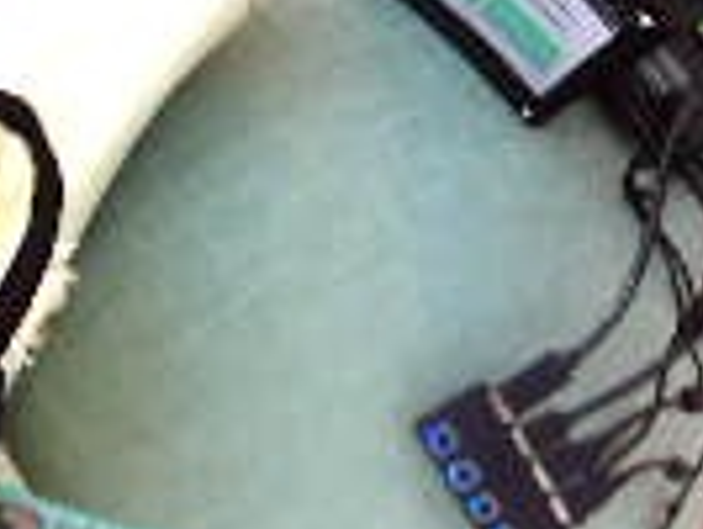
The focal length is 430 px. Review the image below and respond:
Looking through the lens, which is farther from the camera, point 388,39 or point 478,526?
point 388,39

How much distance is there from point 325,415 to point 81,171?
0.146 m

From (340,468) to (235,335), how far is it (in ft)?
0.250

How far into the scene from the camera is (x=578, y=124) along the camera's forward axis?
229 millimetres

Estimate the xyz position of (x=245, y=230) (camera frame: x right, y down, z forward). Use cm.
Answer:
(-4.6, -1.7, 19.2)

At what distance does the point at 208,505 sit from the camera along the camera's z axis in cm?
16.5

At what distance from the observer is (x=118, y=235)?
185 mm

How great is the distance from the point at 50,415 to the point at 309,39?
0.224 metres

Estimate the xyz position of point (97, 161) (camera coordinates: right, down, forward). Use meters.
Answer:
(-0.097, -0.048, 0.154)

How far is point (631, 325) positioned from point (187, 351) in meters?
0.232

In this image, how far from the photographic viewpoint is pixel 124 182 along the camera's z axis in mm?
190

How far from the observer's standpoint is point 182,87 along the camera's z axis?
202mm

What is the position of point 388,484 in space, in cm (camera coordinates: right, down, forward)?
(1.8, 10.0, 18.1)

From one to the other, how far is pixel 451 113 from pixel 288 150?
3.29 inches

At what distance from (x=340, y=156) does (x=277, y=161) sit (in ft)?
0.095

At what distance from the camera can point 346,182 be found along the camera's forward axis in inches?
7.96

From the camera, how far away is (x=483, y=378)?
0.196 m

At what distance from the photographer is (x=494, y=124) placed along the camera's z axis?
219 mm

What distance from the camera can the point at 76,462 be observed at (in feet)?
0.525
